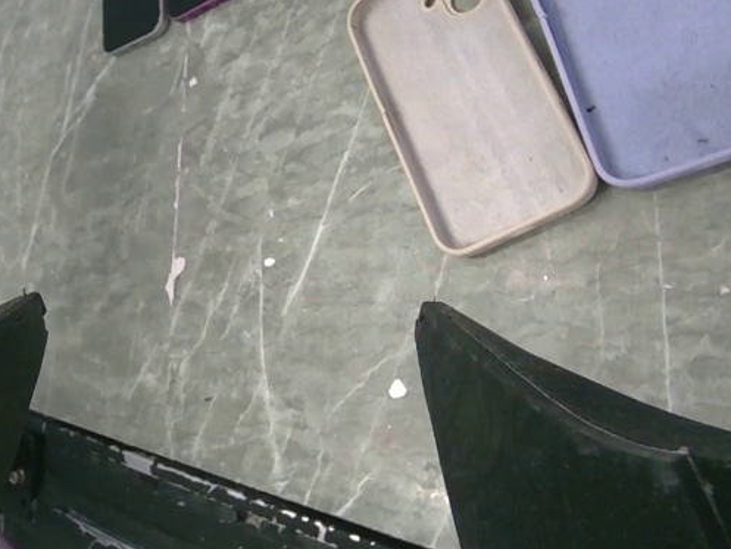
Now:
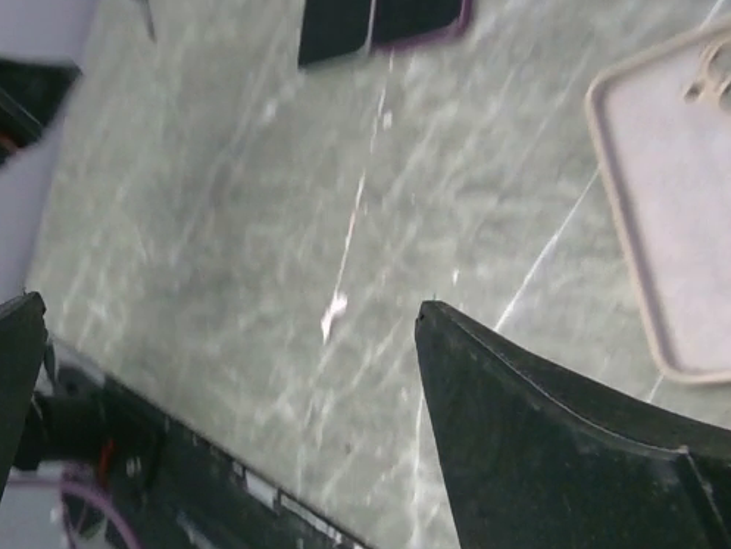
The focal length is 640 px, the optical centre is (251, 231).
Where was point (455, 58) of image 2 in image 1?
[240, 11]
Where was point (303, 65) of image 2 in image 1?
[111, 46]
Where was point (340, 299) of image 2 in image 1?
[178, 260]
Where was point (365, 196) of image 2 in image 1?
[185, 158]
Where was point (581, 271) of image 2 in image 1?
[370, 180]
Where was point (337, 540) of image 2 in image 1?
[211, 487]
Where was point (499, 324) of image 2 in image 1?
[315, 245]
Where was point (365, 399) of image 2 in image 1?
[214, 348]
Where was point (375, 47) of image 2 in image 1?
[170, 15]
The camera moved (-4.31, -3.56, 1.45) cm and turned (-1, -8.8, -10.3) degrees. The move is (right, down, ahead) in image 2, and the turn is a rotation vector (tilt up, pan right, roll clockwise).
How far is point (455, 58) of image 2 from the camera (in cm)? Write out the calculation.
Match in image 1: (240, 11)
Lens distortion: small
Corrected for the turn = (240, 11) rotated by (1, 8.8, 10.3) degrees = (380, 6)
Disparity in x = 380 - 455 = -75 px
Pixels from centre = 380 - 251 = 129 px
Depth = (focal length * move right - pixels from centre * move ahead) / disparity = (640 * (-4.31) - 129 * 1.45) / (-75) = (-2758.4 - 187.05) / (-75) = -2945.45 / (-75) = 39.3 cm
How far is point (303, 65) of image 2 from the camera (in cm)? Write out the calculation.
Match in image 1: (111, 46)
Lens distortion: small
Corrected for the turn = (111, 46) rotated by (1, 8.8, 10.3) degrees = (246, 24)
Disparity in x = 246 - 303 = -57 px
Pixels from centre = 246 - 251 = -5 px
Depth = (focal length * move right - pixels from centre * move ahead) / disparity = (640 * (-4.31) - (-5) * 1.45) / (-57) = (-2758.4 - (-7.25)) / (-57) = -2751.15 / (-57) = 48.3 cm
